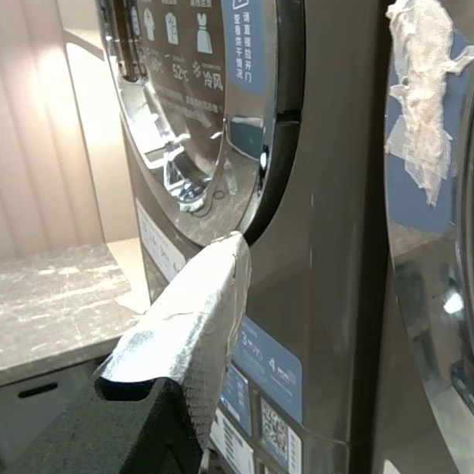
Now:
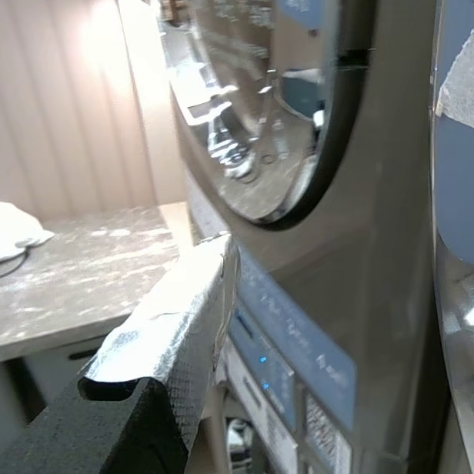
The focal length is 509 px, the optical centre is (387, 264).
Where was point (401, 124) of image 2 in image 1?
[327, 167]
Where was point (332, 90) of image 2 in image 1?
[273, 138]
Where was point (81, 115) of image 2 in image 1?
[28, 158]
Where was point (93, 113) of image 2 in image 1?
[40, 156]
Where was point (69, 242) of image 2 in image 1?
[16, 282]
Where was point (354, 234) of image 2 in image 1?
[295, 255]
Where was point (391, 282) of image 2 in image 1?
[326, 293]
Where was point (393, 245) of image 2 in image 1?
[327, 262]
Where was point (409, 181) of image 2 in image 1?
[336, 211]
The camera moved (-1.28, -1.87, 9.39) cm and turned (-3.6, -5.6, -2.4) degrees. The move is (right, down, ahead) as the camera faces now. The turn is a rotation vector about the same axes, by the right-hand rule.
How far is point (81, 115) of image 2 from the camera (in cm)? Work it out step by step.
In image 1: (28, 158)
Lens distortion: too large to triangulate
Depth by eye ≈ 128.0 cm
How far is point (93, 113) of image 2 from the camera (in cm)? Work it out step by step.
In image 1: (40, 156)
Lens distortion: too large to triangulate
Depth by eye ≈ 129.0 cm
